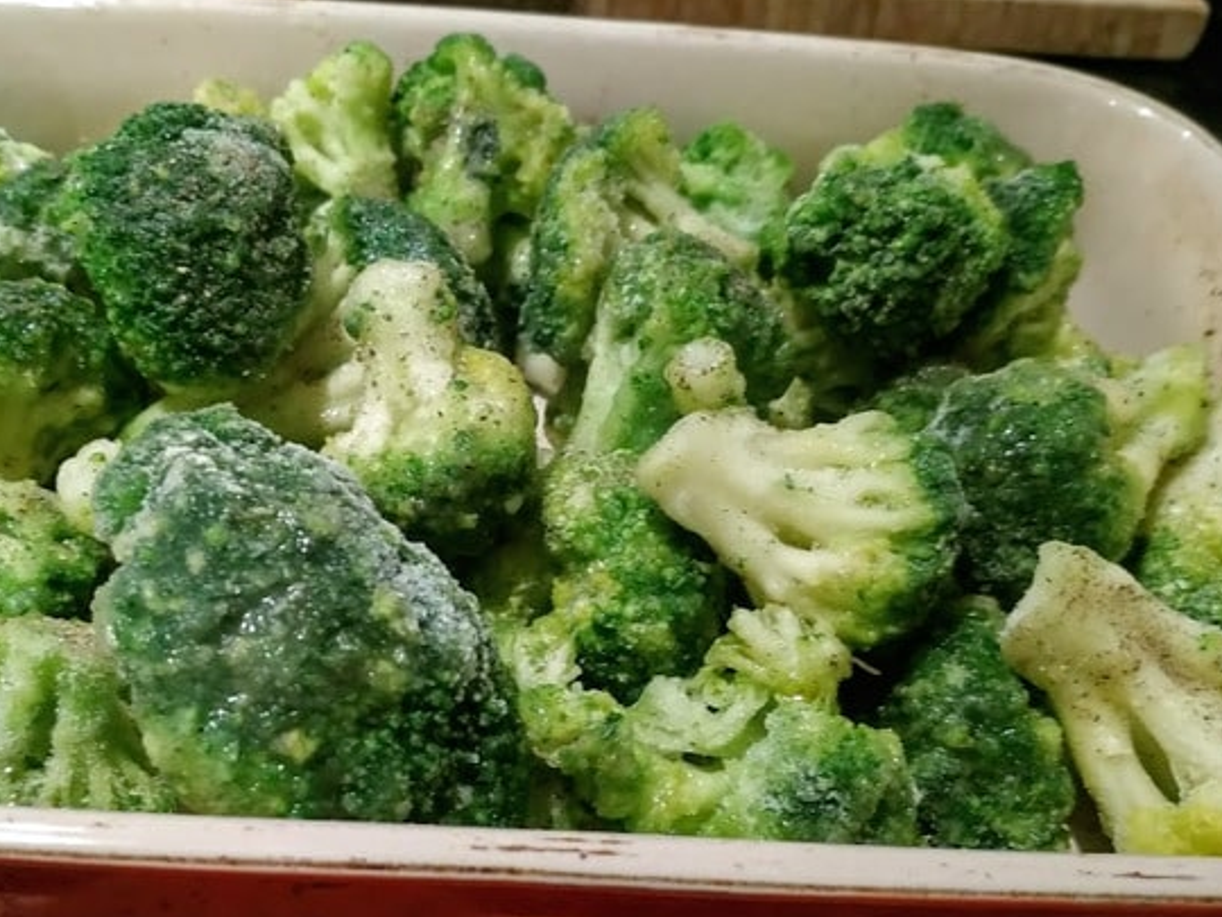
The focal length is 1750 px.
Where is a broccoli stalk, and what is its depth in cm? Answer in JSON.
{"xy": [818, 515], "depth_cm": 25.8}
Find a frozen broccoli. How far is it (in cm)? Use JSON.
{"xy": [297, 637], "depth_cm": 22.4}
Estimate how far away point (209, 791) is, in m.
0.220
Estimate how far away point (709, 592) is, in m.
0.263
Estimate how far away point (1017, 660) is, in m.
0.259
